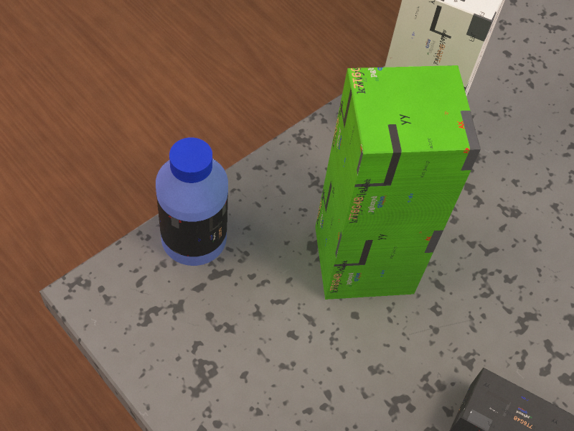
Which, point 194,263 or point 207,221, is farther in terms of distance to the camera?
point 194,263

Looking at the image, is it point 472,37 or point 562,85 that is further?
point 562,85

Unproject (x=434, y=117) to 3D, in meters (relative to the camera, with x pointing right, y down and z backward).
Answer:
(0.090, -0.060, -0.512)

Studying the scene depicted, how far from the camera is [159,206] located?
620mm

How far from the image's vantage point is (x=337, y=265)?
61.4 cm

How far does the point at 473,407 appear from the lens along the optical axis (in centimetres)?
58.6

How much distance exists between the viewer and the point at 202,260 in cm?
66.4

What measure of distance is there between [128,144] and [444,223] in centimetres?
105.0

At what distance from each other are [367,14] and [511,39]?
0.966m

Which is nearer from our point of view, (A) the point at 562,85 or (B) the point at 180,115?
(A) the point at 562,85

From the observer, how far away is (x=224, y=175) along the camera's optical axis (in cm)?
61.7

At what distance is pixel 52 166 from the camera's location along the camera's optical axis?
1502 mm

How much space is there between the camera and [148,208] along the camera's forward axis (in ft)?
4.827

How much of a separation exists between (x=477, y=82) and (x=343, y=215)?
0.295 m

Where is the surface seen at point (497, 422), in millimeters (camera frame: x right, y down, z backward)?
(146, 143, -582)

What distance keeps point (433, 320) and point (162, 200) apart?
23.1 centimetres

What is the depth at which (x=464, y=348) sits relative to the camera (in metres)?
0.650
